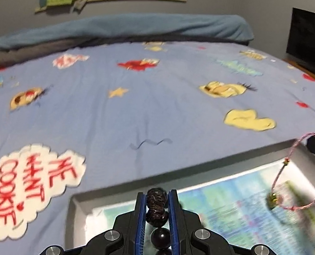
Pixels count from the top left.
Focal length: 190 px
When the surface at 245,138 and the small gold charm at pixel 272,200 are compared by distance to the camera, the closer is the small gold charm at pixel 272,200.
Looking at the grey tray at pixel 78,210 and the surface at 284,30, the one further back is the surface at 284,30.
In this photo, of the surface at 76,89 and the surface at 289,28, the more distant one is the surface at 289,28.
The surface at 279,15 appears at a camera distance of one hundred thirty-six centimetres.
